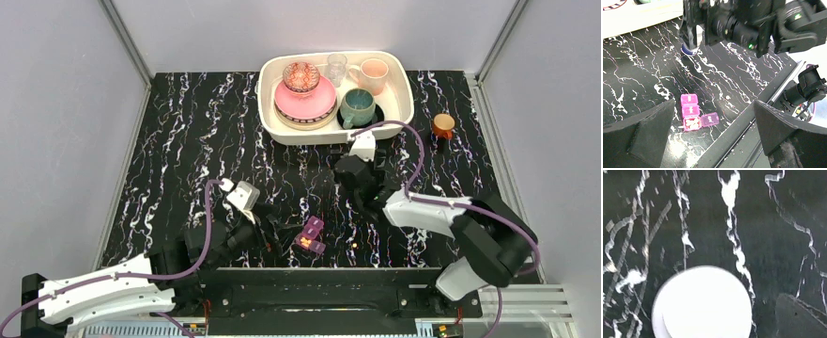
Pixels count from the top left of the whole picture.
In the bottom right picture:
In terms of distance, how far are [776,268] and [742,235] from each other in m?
0.04

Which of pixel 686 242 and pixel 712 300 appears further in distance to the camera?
pixel 686 242

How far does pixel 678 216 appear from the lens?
9.79 inches

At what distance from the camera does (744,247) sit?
9.75 inches

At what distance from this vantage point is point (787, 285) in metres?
0.24

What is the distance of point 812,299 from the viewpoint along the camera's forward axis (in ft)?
0.79

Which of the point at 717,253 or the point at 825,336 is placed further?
the point at 717,253

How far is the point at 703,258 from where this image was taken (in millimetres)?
241

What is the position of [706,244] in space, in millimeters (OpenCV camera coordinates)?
(-6, -7, 245)

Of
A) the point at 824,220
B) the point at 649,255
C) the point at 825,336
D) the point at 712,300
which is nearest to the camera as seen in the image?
the point at 825,336

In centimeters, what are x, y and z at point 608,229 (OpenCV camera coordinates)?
(-7.8, -1.8, 23.9)

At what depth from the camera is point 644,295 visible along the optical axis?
22.8 centimetres

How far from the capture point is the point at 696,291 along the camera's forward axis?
0.15 metres

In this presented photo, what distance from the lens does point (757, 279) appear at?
241mm

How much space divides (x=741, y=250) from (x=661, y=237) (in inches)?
2.33

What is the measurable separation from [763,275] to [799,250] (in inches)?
1.34

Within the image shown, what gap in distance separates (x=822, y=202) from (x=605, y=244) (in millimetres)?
169
